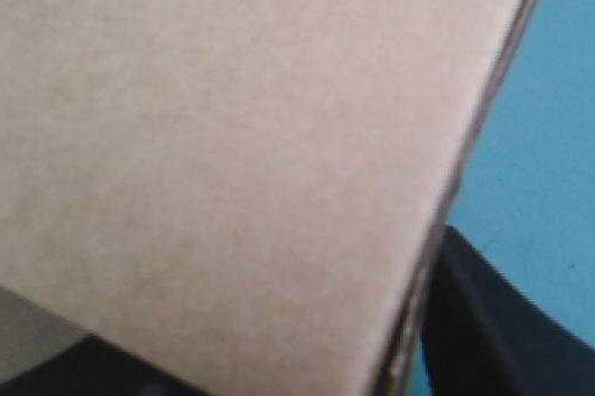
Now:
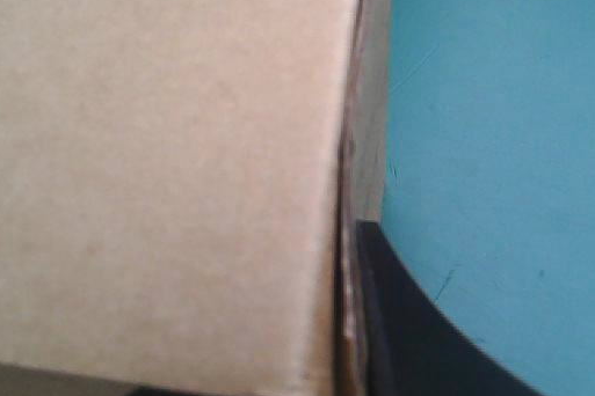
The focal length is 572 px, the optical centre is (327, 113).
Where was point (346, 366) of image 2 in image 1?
on the gripper
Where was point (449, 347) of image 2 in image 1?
on the gripper
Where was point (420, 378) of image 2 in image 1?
on the gripper
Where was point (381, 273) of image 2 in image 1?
on the gripper
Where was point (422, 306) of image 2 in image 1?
on the gripper
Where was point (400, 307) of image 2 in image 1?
on the gripper
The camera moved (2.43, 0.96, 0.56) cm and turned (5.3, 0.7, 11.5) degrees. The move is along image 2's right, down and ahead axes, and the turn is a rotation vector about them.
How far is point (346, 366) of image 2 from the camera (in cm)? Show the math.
Match in image 1: it moves with the camera, so can't triangulate
Depth ≈ 7.5 cm
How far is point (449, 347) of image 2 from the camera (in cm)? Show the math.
Match in image 1: it moves with the camera, so can't triangulate
Depth ≈ 7.5 cm
